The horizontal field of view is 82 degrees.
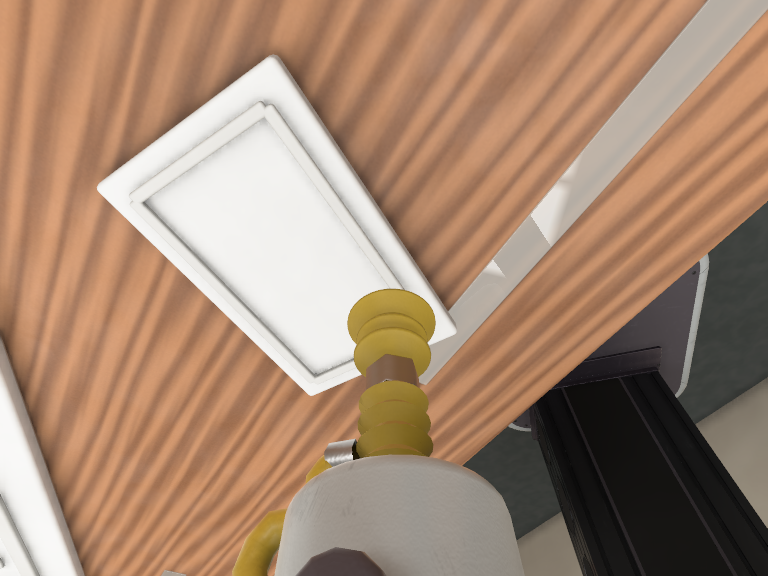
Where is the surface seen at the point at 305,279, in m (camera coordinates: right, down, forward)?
(-0.054, -0.006, 0.303)

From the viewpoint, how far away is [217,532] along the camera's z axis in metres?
0.54

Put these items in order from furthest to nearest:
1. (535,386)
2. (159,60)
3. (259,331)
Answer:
(535,386) → (259,331) → (159,60)

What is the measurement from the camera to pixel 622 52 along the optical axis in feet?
0.78

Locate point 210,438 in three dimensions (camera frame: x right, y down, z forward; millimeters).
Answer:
(-170, 147, 430)

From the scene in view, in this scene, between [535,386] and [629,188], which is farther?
[535,386]

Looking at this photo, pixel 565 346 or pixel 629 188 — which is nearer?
pixel 629 188

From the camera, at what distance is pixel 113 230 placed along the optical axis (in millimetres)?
298

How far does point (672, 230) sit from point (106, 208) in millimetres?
378

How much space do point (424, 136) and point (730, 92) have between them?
17.3 centimetres

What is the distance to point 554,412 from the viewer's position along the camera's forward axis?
3.378 ft

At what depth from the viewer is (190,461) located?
1.483ft

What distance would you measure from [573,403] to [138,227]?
1014 millimetres

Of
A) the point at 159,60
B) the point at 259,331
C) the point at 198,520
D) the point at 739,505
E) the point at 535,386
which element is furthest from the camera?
the point at 739,505

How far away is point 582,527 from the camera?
823mm

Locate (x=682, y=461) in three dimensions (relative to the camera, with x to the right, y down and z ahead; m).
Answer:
(0.593, 0.344, 0.873)

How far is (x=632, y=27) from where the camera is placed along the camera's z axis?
0.753 ft

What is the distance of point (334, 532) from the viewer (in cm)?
6.1

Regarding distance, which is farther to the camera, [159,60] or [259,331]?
[259,331]

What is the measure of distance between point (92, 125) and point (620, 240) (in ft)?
1.12

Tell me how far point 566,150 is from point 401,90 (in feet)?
0.35

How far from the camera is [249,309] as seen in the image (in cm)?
31.5

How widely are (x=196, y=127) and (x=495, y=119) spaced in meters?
0.17
